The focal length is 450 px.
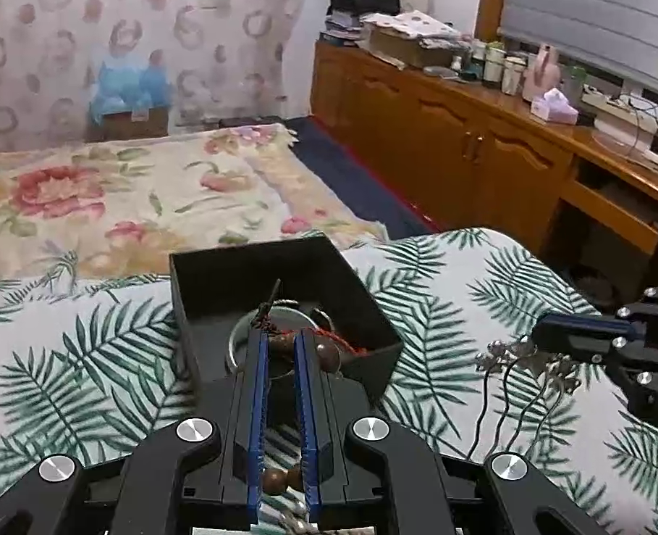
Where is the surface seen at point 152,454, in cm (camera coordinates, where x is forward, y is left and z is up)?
(7.2, 3.1, -3.5)

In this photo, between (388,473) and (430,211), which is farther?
(430,211)

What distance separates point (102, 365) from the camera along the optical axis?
289 mm

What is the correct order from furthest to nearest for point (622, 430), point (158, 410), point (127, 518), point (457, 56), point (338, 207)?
point (457, 56) > point (338, 207) > point (622, 430) > point (158, 410) > point (127, 518)

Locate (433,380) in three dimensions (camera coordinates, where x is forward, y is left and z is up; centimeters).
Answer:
(33.3, -8.2, -8.8)

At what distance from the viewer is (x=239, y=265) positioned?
0.34 m

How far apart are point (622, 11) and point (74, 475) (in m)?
1.98

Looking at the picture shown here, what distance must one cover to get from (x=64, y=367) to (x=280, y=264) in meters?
0.19

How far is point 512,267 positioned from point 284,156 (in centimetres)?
102.3

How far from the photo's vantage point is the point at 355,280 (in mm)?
331

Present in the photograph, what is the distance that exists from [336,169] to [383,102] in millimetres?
753

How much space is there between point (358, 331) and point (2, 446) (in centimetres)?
26.5

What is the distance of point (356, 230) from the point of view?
1051 millimetres

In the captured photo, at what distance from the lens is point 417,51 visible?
166.0 cm

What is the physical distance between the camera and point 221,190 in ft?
3.69

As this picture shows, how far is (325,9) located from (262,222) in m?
1.68

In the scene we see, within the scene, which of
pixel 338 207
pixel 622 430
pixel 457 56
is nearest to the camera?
pixel 622 430

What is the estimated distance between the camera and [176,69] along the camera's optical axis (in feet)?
6.22

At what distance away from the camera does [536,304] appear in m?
0.43

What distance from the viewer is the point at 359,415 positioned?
90 mm

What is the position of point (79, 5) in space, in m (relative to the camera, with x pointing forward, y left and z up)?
(1.480, 1.075, 1.143)

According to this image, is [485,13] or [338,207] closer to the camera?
[338,207]

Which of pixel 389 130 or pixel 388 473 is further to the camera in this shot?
pixel 389 130
